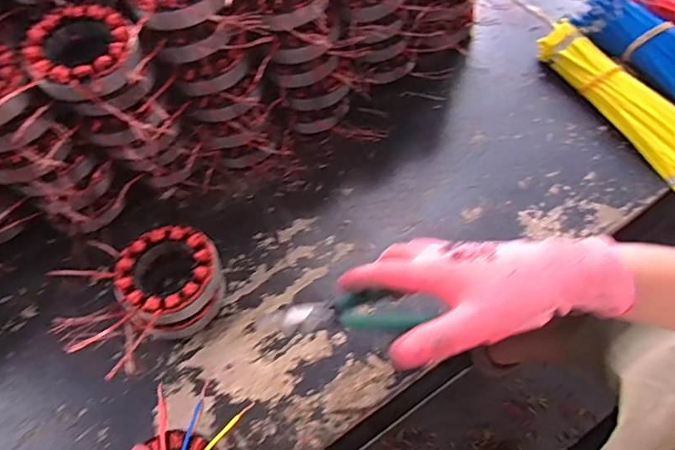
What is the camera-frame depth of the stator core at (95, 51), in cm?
39.2
